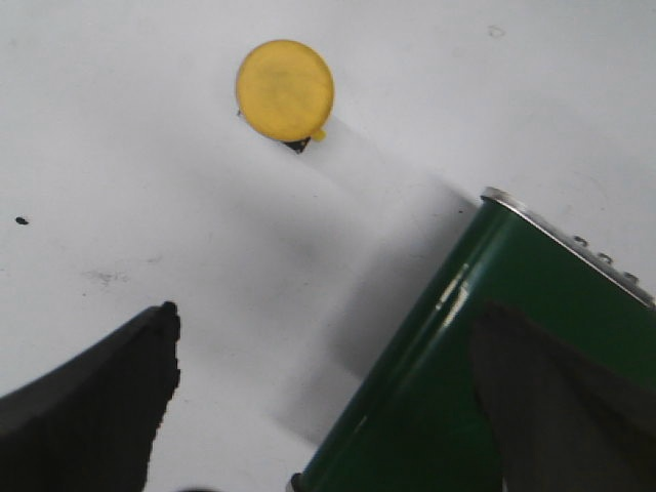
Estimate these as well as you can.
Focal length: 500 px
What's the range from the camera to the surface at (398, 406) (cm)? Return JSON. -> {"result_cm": 21}
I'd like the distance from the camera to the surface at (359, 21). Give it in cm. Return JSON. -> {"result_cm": 27}
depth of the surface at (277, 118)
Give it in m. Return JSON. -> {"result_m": 0.19}
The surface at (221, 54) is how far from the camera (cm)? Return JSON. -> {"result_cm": 27}
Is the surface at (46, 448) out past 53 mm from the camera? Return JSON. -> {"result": true}
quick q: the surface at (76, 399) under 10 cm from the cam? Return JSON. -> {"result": true}
